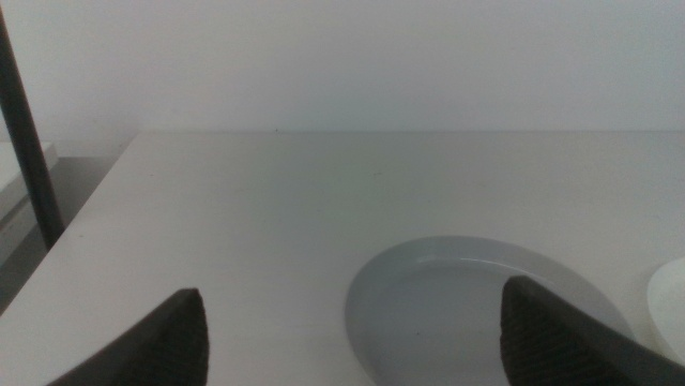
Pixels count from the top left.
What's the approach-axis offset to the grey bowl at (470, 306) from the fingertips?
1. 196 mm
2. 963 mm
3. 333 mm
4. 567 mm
1
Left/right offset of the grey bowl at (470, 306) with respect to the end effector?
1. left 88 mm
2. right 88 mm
2
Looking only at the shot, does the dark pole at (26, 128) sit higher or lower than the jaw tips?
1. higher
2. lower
1
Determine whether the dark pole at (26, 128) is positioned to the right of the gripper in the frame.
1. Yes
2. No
2
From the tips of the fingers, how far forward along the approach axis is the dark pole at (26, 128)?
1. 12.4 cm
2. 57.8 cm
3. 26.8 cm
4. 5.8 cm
3
